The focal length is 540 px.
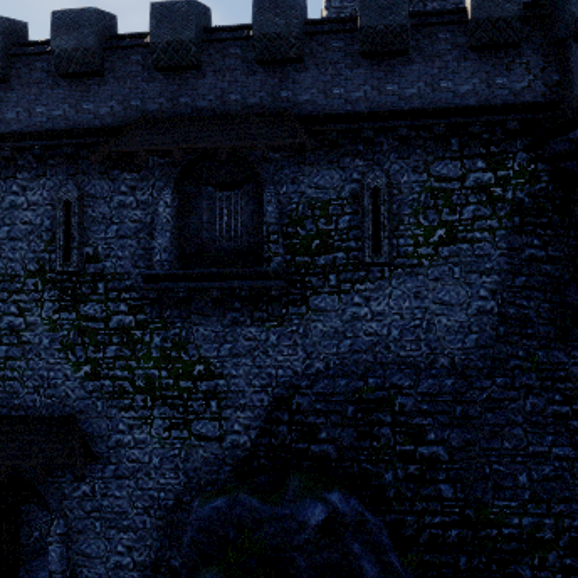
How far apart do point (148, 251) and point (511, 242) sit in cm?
1054

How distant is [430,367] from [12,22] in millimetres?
16353

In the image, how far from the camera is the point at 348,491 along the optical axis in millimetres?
13009

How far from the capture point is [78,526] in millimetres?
16381

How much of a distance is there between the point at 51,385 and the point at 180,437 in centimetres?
434

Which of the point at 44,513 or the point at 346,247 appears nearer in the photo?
the point at 346,247

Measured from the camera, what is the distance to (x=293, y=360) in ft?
50.6

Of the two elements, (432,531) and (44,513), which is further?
(44,513)

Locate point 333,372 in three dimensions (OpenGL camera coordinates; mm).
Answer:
(1323, -2387, -15016)

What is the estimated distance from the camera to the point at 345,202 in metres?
15.6

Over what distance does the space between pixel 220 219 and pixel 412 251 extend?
9753mm

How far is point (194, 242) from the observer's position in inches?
668

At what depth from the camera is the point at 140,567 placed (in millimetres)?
15773

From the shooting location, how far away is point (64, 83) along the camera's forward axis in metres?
17.7

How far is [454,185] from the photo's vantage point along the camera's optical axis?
14879 mm

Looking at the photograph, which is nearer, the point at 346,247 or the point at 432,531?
the point at 432,531

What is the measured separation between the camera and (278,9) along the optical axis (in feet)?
51.7

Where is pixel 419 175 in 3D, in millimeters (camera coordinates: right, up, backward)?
(3762, 3173, -15159)

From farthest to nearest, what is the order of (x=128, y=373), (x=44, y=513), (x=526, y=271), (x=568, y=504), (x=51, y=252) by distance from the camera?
(x=44, y=513)
(x=51, y=252)
(x=128, y=373)
(x=526, y=271)
(x=568, y=504)

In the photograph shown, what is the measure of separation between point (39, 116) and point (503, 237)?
46.5ft

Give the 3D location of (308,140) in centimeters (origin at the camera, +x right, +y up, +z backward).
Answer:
(61, 388, -1467)

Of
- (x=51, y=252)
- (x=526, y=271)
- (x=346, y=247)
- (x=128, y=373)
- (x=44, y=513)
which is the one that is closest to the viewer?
(x=526, y=271)

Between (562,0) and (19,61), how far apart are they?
1581 cm
